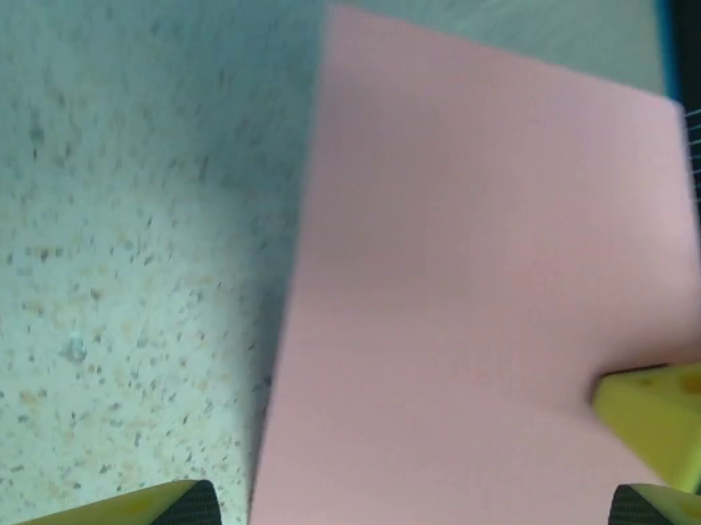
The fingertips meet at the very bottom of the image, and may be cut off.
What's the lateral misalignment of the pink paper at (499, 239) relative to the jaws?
2.5 cm to the right.
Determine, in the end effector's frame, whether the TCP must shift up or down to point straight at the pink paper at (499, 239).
Up.
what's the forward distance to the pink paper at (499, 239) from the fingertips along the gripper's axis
8.3 cm.
